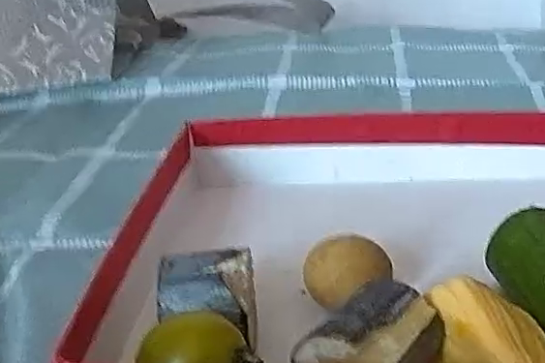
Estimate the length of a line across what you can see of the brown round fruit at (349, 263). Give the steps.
Actual size ~ 2.9 cm
Opposite edges: (307, 289), (378, 246)
Size in the image = sqrt((378 - 307)**2 + (289 - 246)**2) = 83 px
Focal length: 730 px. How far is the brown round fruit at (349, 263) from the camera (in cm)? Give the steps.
Distance from the camera = focal length * actual size / size in the image = 730 * 2.9 / 83 = 25.5 cm
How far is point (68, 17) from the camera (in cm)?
49.9
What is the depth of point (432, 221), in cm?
32.0
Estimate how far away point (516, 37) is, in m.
0.607
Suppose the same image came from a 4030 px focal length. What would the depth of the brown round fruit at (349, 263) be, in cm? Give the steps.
Distance from the camera = focal length * actual size / size in the image = 4030 * 2.9 / 83 = 140.8 cm
